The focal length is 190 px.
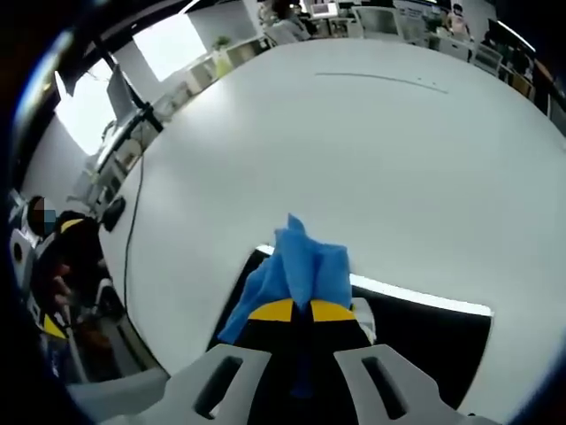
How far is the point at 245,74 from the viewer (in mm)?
479

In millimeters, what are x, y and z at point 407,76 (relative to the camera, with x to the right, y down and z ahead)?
(255, -311, 265)

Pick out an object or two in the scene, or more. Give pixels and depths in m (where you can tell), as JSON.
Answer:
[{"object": "dark rectangular mirror", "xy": [424, 342]}, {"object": "person", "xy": [62, 274]}, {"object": "blue cleaning cloth", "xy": [296, 270], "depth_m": 0.111}, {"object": "broad white tabletop", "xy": [354, 159], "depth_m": 0.184}]

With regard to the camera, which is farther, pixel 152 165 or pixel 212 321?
pixel 152 165

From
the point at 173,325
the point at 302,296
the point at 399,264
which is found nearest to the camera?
the point at 302,296

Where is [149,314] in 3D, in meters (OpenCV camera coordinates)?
(-0.181, 0.124, 0.159)

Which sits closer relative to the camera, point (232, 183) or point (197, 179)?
point (232, 183)

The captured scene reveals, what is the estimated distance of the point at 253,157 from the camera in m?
0.228

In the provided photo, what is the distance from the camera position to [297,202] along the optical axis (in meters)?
0.177

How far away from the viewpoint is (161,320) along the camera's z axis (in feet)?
0.500

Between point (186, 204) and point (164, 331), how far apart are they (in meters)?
0.166

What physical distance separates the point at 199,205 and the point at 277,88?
295 mm

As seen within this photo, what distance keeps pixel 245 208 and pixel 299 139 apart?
0.110m

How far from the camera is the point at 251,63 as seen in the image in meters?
0.582

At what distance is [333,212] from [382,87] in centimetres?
28.0

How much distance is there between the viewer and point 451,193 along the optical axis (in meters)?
0.136

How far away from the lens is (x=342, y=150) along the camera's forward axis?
0.194m

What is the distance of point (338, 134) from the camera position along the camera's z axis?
0.688ft
